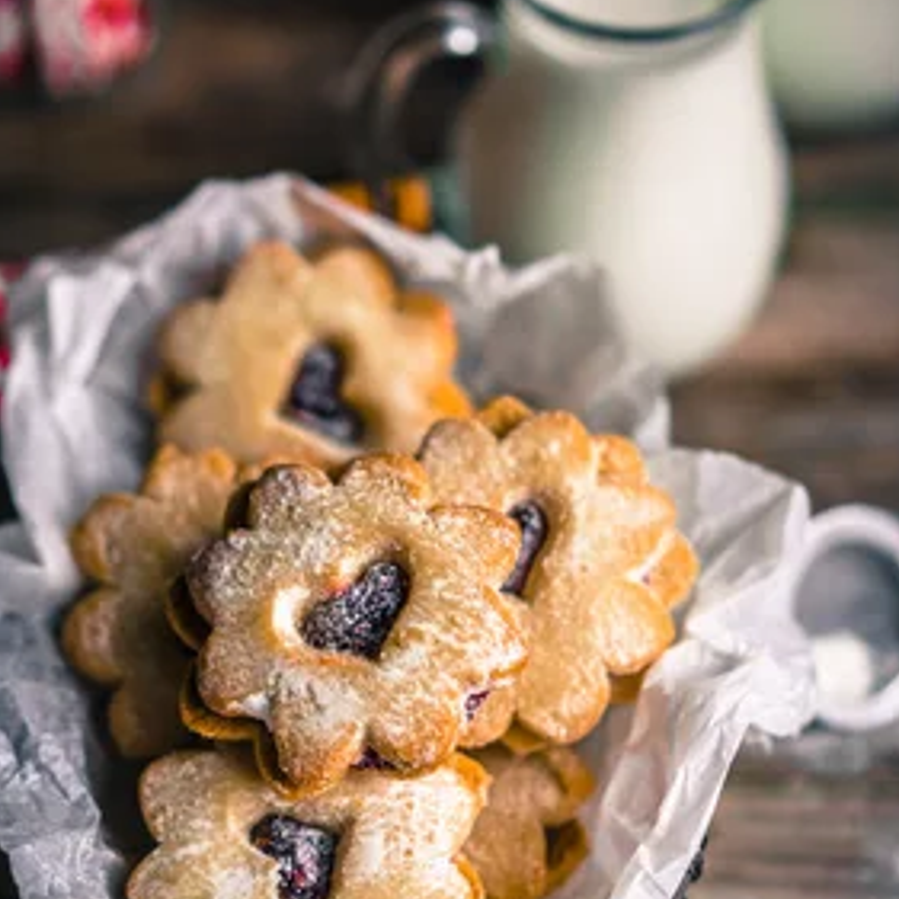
1. What's the 3D distance the glass milk jug seen at <612, 94> to the stack of cookies seen at <359, 635>? A rough figure will do. Don't use digits.
six inches
2. Could you estimate how far the glass milk jug seen at <612, 94> is from the camera? A rough figure will do. Don't use digits.
twenty-nine inches
3. Would you say the cookie with heart-shaped cutout seen at <308, 878> sits under 40 inches away from the camera? True or false?
true
